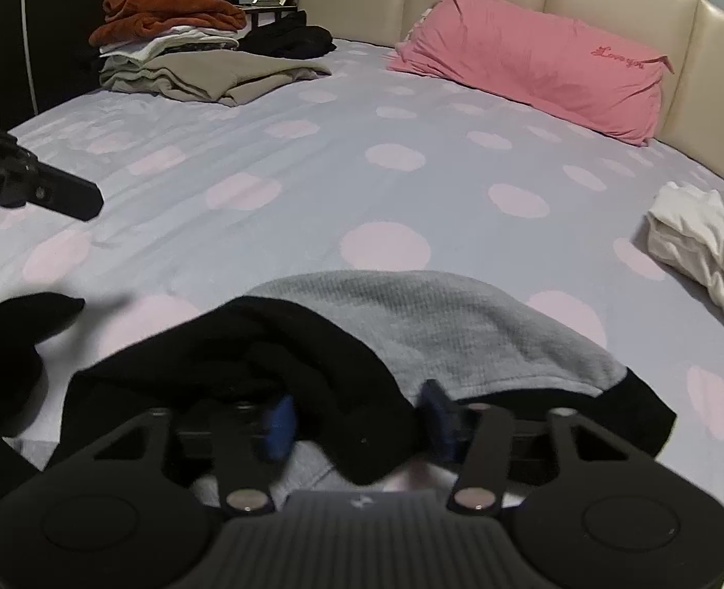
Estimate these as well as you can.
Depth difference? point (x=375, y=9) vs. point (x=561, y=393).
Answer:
around 932 millimetres
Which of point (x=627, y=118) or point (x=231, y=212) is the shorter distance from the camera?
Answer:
point (x=231, y=212)
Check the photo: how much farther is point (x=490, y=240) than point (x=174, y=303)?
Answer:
around 90 millimetres
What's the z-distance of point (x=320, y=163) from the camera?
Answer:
around 394 millimetres
